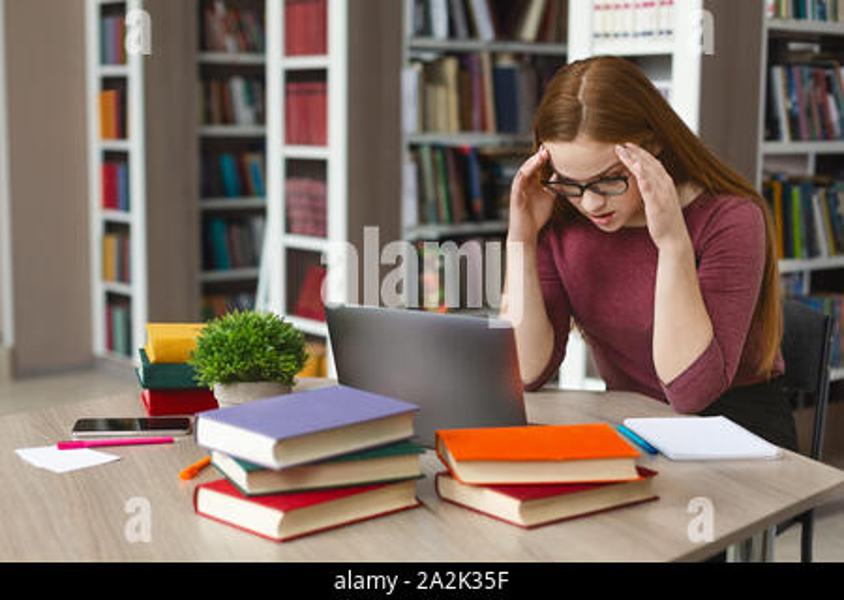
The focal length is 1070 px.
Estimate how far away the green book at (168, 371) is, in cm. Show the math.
Edges: (136, 373), (200, 382)
Real size parallel to the image plane ≈ 10.2 cm
Size in the image = √((200 - 136)² + (382 - 373)²) = 65 px
Distance = focal length × real size / size in the image = 1070 × 10.2 / 65 = 167.9 cm
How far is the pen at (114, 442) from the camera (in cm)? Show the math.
Edges: (56, 445), (174, 440)
Real size parallel to the image plane ≈ 17.4 cm
Size in the image = √((174 - 56)² + (445 - 440)²) = 118 px
Distance = focal length × real size / size in the image = 1070 × 17.4 / 118 = 157.8 cm
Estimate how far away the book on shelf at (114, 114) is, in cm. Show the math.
Edges: (113, 88), (112, 140)
Real size parallel to the image plane ≈ 24.6 cm
Size in the image = √((113 - 112)² + (140 - 88)²) = 52 px
Distance = focal length × real size / size in the image = 1070 × 24.6 / 52 = 506.2 cm
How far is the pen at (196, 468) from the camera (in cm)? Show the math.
Edges: (179, 479), (210, 461)
Real size parallel to the image plane ≈ 4.8 cm
Size in the image = √((210 - 179)² + (479 - 461)²) = 36 px
Distance = focal length × real size / size in the image = 1070 × 4.8 / 36 = 142.7 cm
